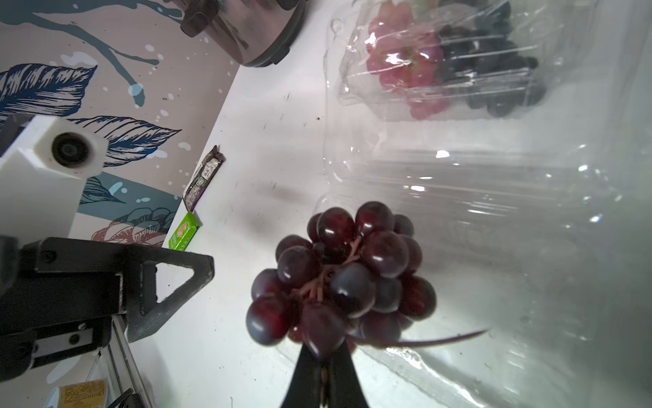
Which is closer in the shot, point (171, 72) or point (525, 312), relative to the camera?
point (525, 312)

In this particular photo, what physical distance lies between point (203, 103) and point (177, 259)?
52.3 cm

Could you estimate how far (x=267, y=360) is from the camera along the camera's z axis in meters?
0.248

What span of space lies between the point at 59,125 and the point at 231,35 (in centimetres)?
33.1

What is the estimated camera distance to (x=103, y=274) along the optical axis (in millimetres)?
165

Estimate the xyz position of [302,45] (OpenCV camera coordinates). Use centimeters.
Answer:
(-3.8, -26.2, 41.2)

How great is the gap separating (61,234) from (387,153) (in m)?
0.272

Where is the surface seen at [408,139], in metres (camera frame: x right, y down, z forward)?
(0.086, -0.059, 0.233)

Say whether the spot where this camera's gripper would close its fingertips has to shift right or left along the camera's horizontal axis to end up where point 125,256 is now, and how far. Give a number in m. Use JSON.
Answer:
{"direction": "left", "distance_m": 0.156}

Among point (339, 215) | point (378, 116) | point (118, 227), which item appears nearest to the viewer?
point (339, 215)

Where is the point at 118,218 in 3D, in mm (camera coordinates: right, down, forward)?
(-439, 34, 488)

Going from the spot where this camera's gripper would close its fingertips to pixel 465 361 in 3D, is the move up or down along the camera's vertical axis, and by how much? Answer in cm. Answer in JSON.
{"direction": "down", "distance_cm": 5.1}

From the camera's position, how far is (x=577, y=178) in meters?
0.153

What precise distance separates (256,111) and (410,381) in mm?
432

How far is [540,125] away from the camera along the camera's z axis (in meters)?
0.173

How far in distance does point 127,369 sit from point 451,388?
533 millimetres

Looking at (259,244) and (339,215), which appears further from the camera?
(259,244)

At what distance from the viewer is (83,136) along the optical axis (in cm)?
15.6

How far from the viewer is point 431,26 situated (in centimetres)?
19.1

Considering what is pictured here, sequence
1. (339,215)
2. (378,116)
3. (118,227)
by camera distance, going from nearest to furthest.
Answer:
(339,215)
(378,116)
(118,227)

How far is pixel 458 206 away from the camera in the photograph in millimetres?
188

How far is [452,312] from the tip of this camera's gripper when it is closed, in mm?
122

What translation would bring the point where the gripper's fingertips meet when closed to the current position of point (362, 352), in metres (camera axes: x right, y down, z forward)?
(0.033, 0.069, 0.101)

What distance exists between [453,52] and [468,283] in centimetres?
16.6

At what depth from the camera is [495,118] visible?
0.633ft

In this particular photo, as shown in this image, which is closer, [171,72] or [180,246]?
[180,246]

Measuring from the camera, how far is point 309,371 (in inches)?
2.65
